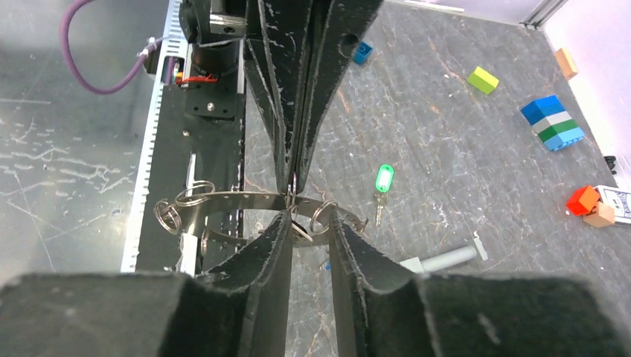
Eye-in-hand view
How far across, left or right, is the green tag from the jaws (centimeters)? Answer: From here, 11.3 cm right.
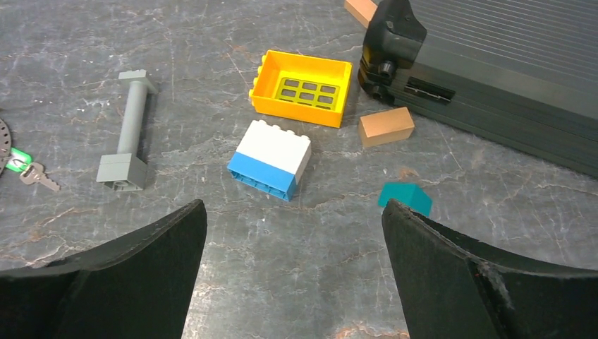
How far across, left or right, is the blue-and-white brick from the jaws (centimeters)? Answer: From here, 2.4 cm left.
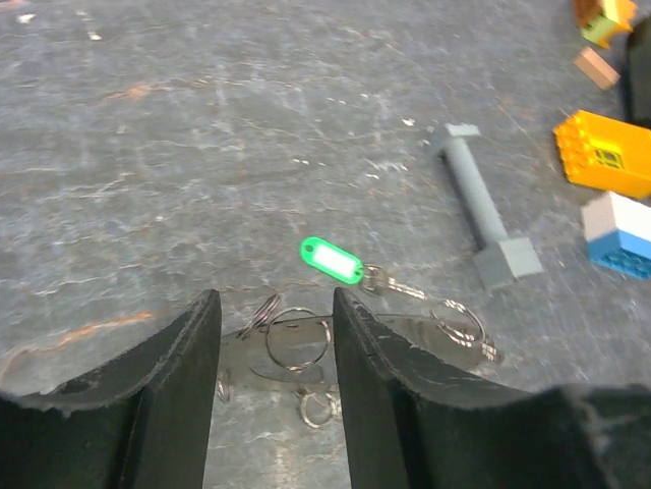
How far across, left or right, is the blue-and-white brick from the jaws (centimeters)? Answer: From here, 30.4 cm right.
